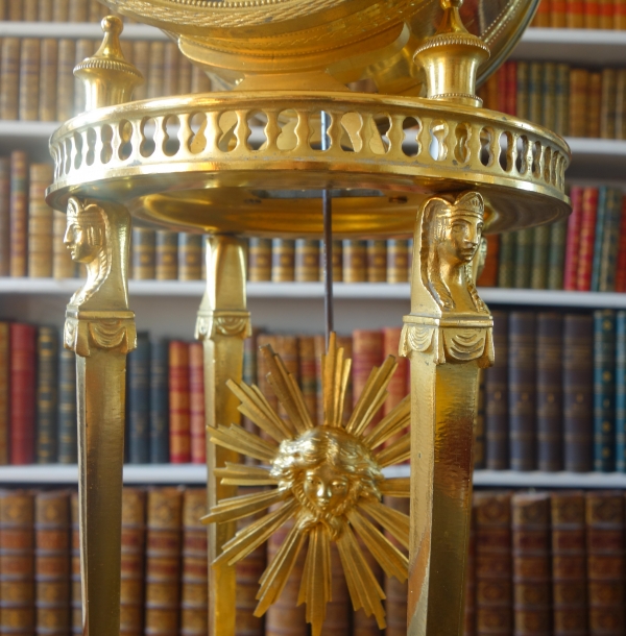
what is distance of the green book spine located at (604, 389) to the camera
around 1.322 meters
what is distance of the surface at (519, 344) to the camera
around 1.318 meters
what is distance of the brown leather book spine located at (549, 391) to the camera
around 1.319 meters
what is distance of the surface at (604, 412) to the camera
around 1.321 meters
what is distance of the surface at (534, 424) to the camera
around 1.328 meters
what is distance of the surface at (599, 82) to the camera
around 1.356 meters
